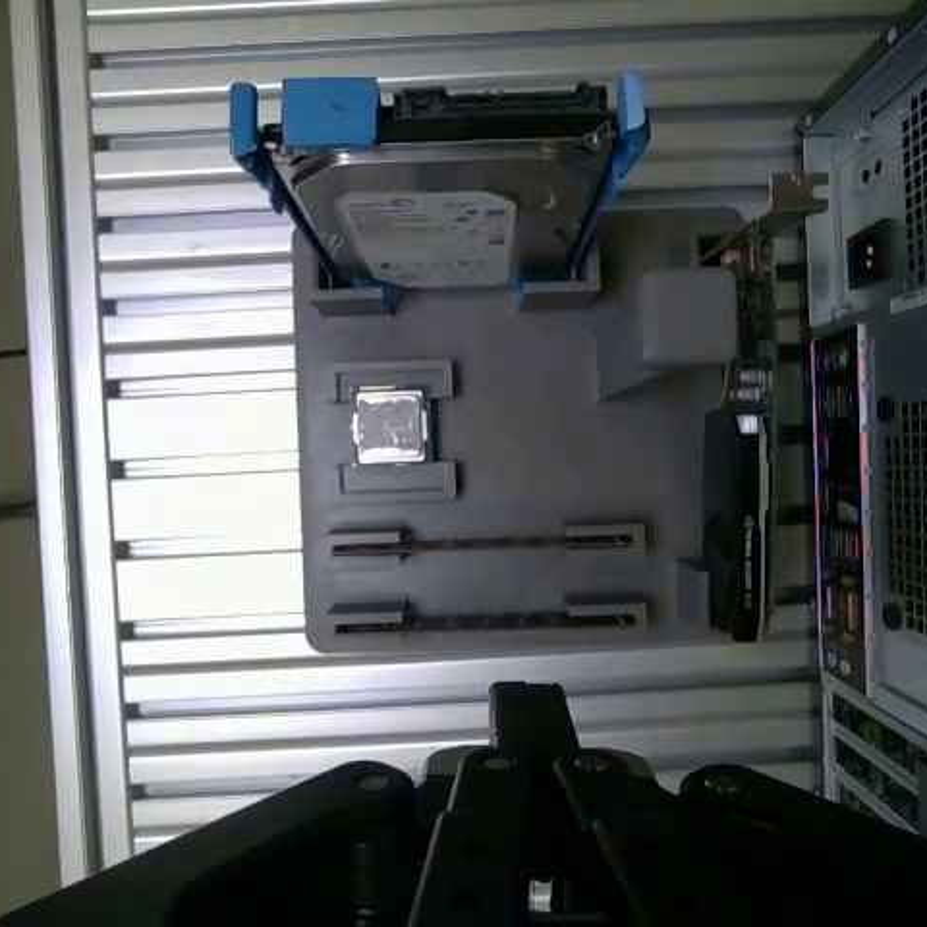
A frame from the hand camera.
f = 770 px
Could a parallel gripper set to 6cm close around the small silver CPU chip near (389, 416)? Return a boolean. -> true
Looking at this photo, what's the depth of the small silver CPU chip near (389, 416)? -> 351mm
